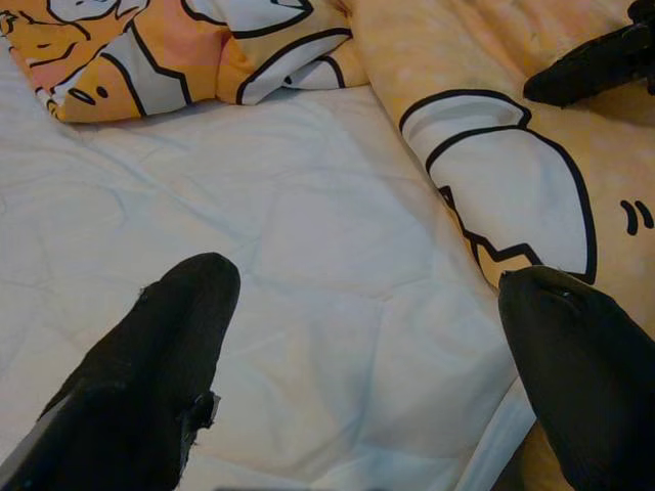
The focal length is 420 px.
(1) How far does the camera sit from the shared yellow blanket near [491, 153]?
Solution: 274 mm
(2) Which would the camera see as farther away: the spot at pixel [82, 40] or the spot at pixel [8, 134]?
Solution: the spot at pixel [82, 40]
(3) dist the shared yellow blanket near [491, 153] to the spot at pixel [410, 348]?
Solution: 137 mm
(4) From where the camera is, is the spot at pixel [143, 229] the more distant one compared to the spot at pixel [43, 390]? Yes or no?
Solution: yes
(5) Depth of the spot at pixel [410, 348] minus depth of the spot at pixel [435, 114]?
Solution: -44 mm
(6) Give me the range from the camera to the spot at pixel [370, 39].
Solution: 329 mm
